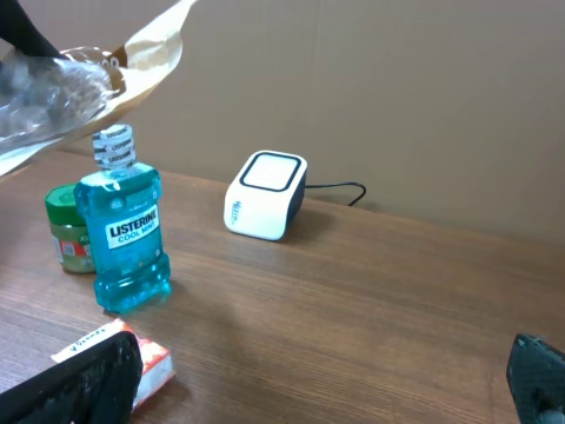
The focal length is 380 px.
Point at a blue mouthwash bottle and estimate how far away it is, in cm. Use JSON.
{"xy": [118, 193], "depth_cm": 32.5}
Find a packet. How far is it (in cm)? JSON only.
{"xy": [144, 60], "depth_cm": 21.0}
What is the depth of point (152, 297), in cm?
39.0
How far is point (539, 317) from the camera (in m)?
0.426
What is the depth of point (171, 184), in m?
0.668
